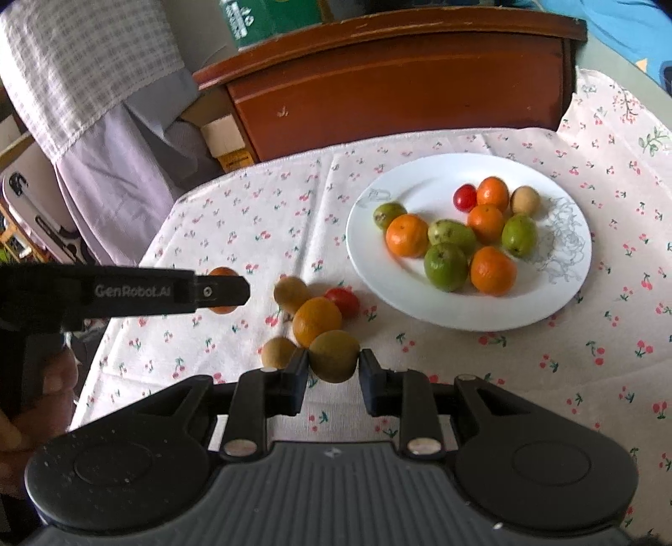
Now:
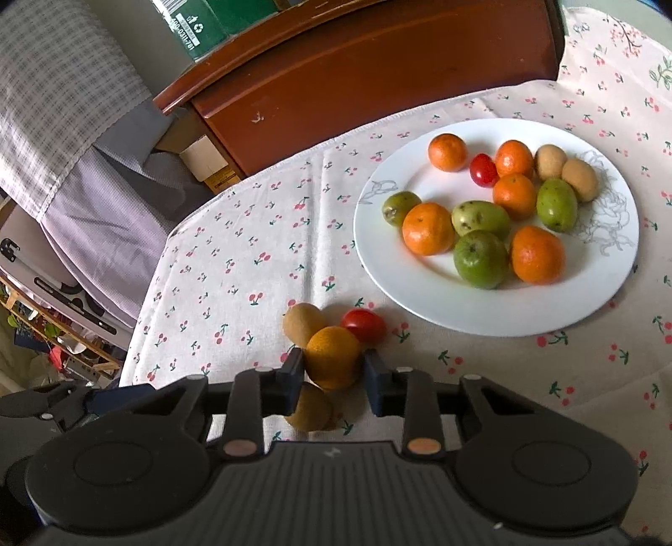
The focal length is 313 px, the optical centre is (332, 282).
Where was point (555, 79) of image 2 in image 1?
[555, 129]
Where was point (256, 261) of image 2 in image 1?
[257, 238]
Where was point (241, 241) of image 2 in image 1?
[246, 218]
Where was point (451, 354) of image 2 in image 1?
[407, 337]
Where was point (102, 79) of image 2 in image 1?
[144, 41]
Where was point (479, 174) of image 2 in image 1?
[459, 200]
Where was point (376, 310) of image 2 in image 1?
[354, 292]
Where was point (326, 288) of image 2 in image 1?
[314, 269]
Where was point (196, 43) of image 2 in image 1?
[244, 34]
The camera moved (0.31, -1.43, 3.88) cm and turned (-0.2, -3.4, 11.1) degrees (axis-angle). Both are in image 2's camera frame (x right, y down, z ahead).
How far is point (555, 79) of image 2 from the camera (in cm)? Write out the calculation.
Match in image 1: (555, 129)
Lens distortion: too large to triangulate
Depth ≈ 24.0 cm
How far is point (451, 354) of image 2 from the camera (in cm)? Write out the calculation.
Match in image 1: (407, 337)
Lens distortion: too large to triangulate
Depth ≈ 15.0 cm
